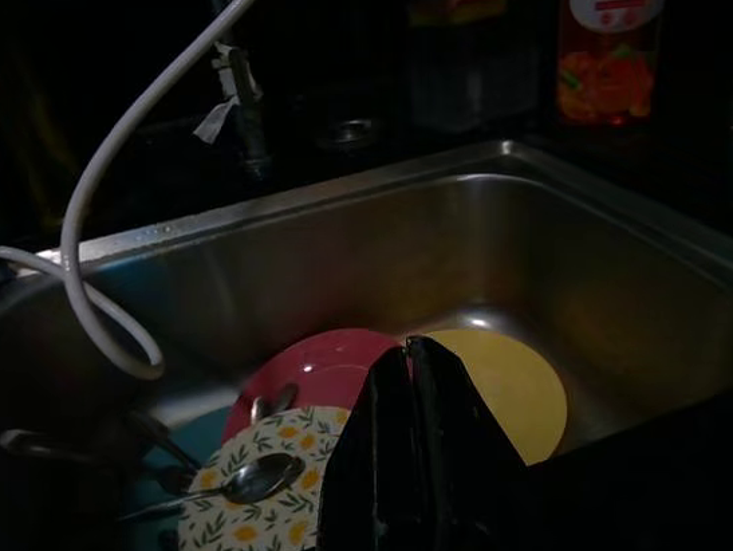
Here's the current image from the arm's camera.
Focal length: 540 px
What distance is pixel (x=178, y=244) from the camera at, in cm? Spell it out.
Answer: fifty-two centimetres
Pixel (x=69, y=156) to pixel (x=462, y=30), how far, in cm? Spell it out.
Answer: thirty-nine centimetres
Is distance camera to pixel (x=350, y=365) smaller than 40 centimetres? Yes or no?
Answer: no
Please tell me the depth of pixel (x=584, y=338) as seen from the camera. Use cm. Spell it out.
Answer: fifty-one centimetres
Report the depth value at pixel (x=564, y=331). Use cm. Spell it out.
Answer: fifty-three centimetres
